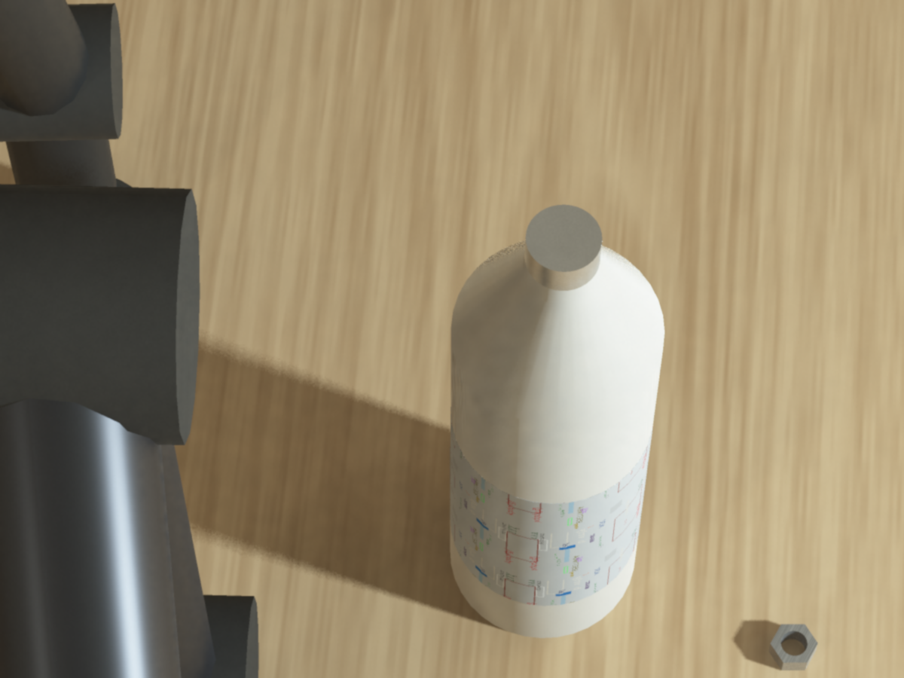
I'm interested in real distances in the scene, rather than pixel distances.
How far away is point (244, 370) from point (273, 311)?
3.5 cm

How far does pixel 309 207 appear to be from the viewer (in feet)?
5.373

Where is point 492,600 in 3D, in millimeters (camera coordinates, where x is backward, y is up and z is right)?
(-1511, -121, 19)

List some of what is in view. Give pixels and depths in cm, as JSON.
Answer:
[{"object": "bottle", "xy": [551, 426], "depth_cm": 132.7}]

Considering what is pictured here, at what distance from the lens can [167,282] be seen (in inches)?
38.67

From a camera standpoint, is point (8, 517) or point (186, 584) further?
point (186, 584)

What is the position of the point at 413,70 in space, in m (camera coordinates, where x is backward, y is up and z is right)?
(-1.674, 0.138, -0.020)

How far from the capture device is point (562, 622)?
4.981 feet

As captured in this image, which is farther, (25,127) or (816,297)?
(816,297)

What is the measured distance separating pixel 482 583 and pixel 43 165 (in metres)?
0.277

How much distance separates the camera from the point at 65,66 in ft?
4.493

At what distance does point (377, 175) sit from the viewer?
164.6 centimetres

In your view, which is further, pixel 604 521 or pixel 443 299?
pixel 443 299

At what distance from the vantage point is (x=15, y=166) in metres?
1.502

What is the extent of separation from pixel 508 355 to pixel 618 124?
0.370m

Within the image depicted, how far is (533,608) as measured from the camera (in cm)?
150.1

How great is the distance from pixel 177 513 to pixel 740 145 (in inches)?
22.88

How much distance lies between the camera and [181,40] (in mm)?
1682
